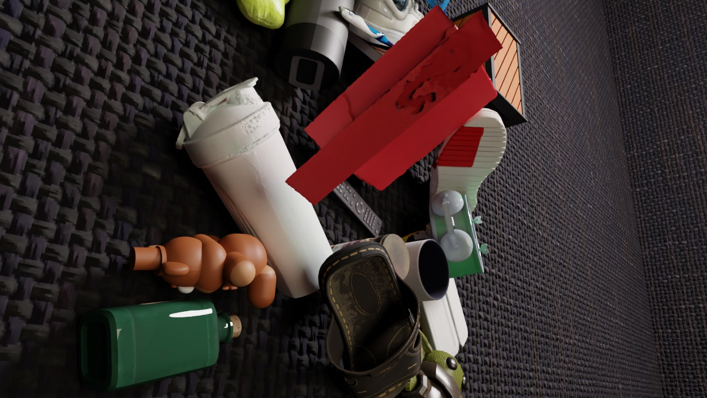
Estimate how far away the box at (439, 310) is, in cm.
81.5
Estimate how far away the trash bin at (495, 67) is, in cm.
94.0
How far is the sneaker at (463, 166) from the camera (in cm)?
79.7
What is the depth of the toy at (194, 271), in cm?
45.9
